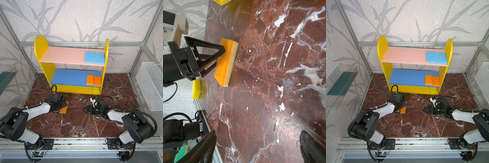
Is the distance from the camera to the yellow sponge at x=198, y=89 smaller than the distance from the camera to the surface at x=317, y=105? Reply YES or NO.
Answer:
NO
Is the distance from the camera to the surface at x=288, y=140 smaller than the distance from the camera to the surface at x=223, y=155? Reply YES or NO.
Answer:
YES
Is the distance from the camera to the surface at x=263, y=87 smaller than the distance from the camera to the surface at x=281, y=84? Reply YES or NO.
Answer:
NO
